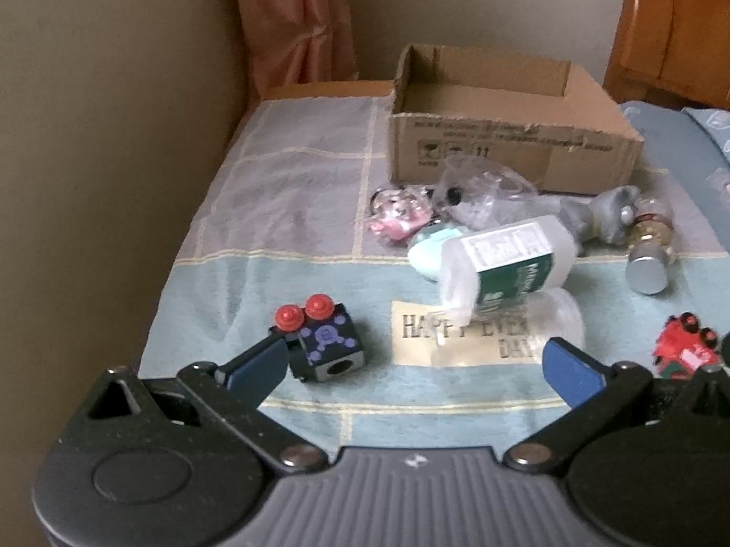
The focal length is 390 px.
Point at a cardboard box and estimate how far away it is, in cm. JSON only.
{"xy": [576, 133], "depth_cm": 32.5}
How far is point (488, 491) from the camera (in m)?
0.051
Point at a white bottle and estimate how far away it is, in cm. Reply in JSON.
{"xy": [488, 267], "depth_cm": 22.9}
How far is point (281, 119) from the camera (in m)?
0.464
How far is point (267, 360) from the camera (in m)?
0.122
